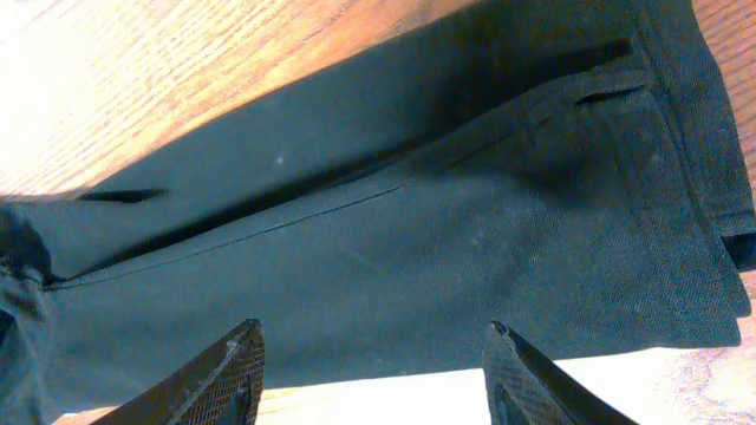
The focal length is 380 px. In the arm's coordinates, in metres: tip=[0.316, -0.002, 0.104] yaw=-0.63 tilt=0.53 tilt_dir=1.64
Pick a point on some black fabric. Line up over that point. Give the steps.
Black fabric: at (489, 176)
Where the gripper would land: (451, 272)
Gap right in the picture ≈ 0.018 m
Gap up in the picture ≈ 0.049 m
Picture right, in the arm's axes = (cos(yaw), sin(yaw)) = (cos(-0.63), sin(-0.63)) = (0.808, -0.589)
Picture up, in the arm's axes = (-sin(yaw), cos(yaw)) = (0.589, 0.808)
Move = gap right × picture right + gap up × picture up = 0.018 × (0.808, -0.589) + 0.049 × (0.589, 0.808) = (0.043, 0.029) m
New position = tip + move = (0.316, -0.002) + (0.043, 0.029) = (0.359, 0.027) m
Distance to move = √(0.043² + 0.029²) = 0.052 m
Lined up already (within 0.02 m)? 0.052 ≥ 0.02, so no
